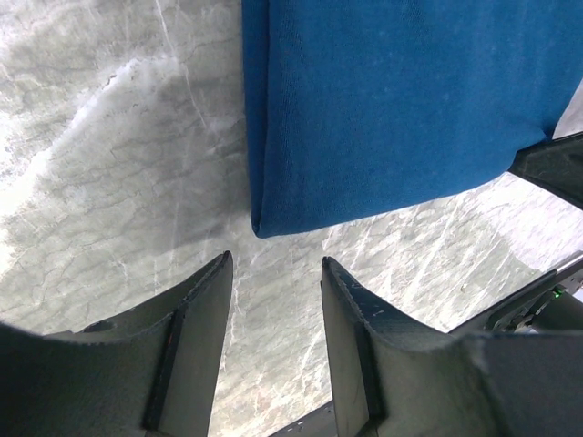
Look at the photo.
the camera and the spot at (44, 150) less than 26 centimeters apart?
Yes

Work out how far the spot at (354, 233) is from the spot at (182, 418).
14.6 centimeters

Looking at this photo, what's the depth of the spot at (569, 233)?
39.3 centimeters

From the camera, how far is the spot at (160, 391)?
7.1 centimeters

